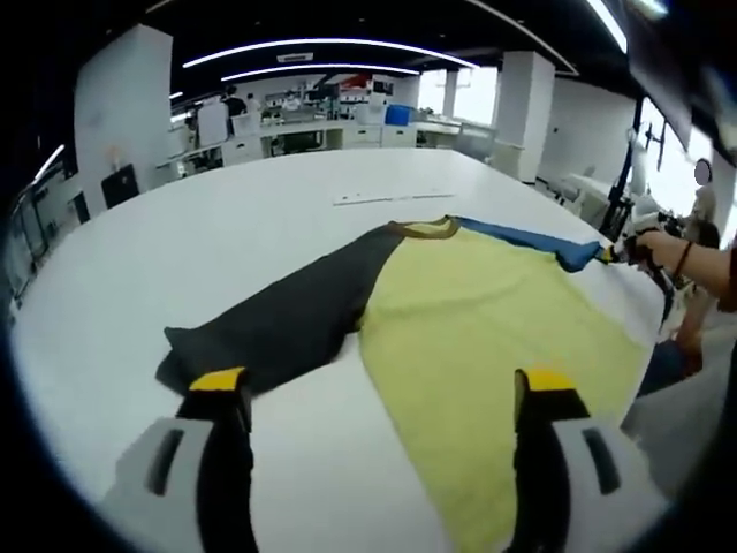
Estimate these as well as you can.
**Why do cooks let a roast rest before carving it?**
Resting helps the meat hold on to its juices when it is cut.

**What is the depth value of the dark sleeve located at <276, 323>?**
24.0 centimeters

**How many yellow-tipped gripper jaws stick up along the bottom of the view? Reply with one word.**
Two

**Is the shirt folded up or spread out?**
Spread out flat

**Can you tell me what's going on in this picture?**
A long-sleeved top with a yellow-green body, one dark sleeve and one blue sleeve lies on a big white table in a workshop-like room, with gripper jaws in front and a person's hand holding a device near the blue sleeve.

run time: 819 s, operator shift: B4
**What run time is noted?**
The noted run time is 819 s.

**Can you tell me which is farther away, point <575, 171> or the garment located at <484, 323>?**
Point <575, 171>

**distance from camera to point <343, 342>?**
23.1 centimeters

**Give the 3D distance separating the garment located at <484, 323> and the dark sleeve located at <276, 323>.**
22.8 centimeters

